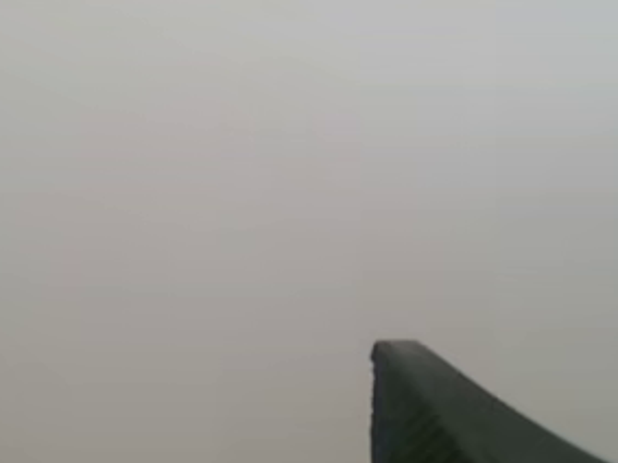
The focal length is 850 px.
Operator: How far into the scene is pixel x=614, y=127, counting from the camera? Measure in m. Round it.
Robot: 0.56 m.
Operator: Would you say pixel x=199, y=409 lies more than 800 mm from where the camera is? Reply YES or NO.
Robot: NO
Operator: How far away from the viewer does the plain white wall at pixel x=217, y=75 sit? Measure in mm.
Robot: That's 536 mm.
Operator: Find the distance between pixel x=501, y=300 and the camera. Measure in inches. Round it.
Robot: Somewhere near 22 in.
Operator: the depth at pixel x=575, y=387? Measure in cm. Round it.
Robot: It's 57 cm away.
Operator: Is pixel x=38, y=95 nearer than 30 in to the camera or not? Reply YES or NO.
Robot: YES
